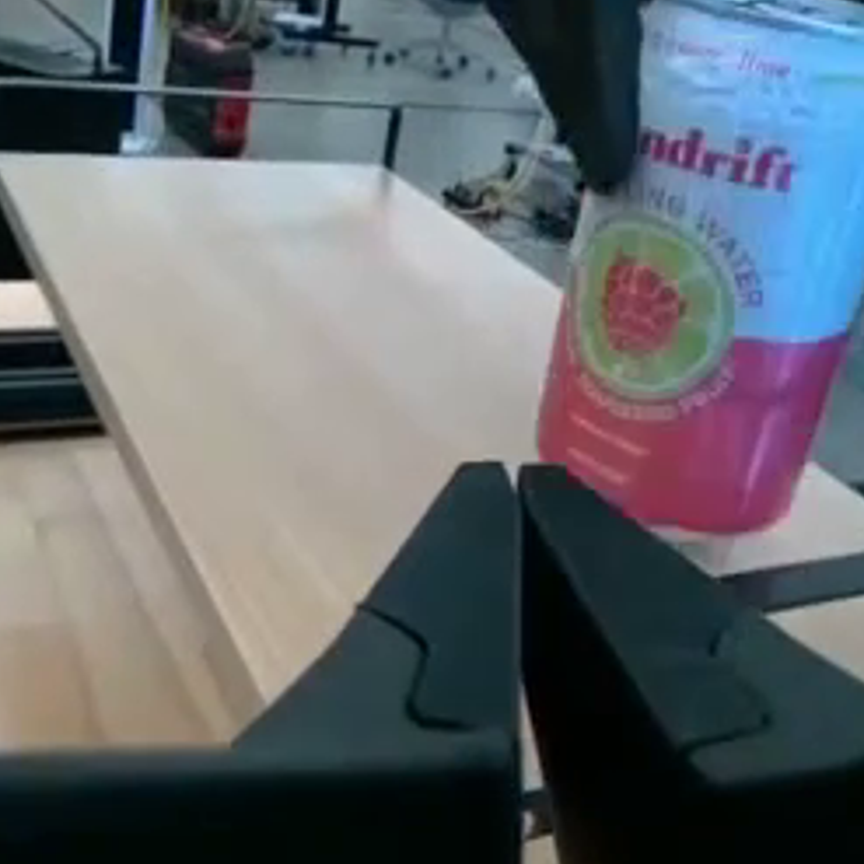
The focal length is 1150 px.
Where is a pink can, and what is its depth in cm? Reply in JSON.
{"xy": [722, 264], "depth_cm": 23.7}
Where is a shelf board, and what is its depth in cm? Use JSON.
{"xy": [327, 372], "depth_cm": 34.4}
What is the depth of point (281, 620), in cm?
22.9
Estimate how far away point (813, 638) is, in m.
0.248
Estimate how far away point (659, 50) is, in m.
0.242
